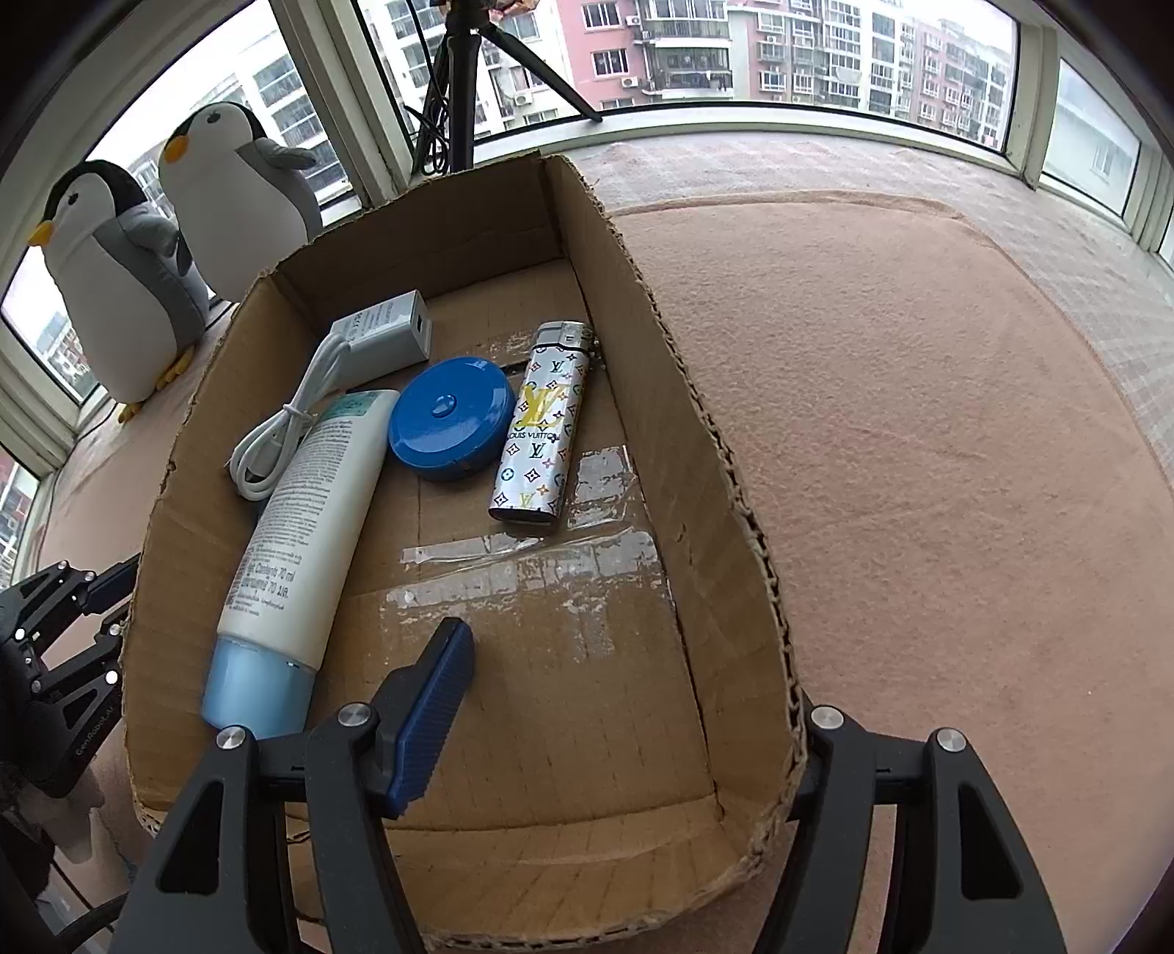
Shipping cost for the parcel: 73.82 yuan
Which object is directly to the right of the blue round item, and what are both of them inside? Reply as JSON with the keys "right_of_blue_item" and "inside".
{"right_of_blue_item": "patterned lighter", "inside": "cardboard box"}
Which of these two is further from the camera: the cardboard box at pixel (742, 514), the white tube at pixel (307, 514)?
white tube
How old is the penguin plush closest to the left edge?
The photo can't show how old the penguin plush is.
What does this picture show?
A gripper holds the edge of an open cardboard box containing a white tube, a blue round item, a patterned lighter and a white charger with a cable, with two penguin plushes by the windows behind it.
How far should the jaws open to grab the patterned lighter at pixel (539, 432), in millimetres? Digits only.
24
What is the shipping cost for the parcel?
73.82 yuan
